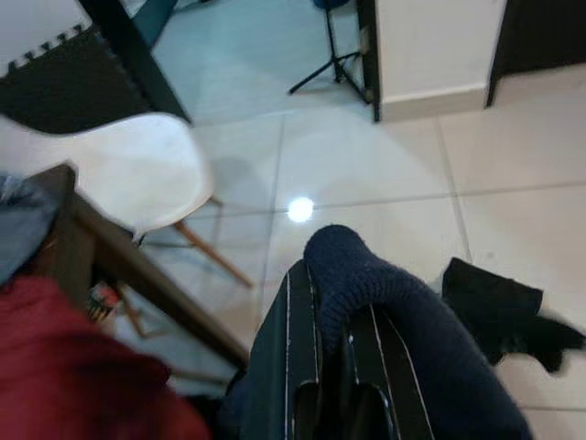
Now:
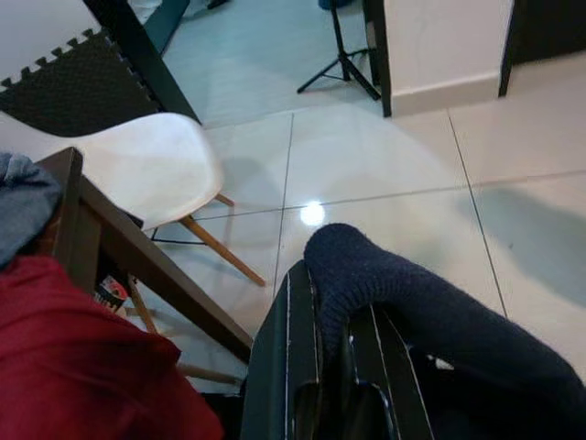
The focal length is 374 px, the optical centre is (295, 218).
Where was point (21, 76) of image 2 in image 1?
[8, 70]
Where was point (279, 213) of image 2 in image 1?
[269, 215]
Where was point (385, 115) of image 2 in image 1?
[375, 121]
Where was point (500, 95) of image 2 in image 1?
[487, 106]
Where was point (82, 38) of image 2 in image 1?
[72, 32]
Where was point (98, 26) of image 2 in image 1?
[88, 21]
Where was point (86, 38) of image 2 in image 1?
[76, 33]
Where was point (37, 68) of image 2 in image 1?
[25, 62]
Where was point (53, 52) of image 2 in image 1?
[42, 46]
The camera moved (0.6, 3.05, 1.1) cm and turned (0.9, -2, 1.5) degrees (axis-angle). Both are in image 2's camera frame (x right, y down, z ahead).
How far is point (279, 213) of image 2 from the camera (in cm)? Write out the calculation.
In image 1: (269, 215)
Lens distortion: small
Corrected for the turn = (269, 215) rotated by (-0.9, 2, -1.5) degrees = (282, 221)
Parallax in y = 221 - 213 = 8 px, too small to triangulate
Depth: about 126.0 cm
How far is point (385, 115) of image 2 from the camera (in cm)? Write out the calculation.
In image 1: (375, 121)
Lens distortion: small
Corrected for the turn = (375, 121) rotated by (-0.9, 2, -1.5) degrees = (386, 124)
Parallax in y = 124 - 115 = 9 px, too small to triangulate
Depth: about 139.7 cm
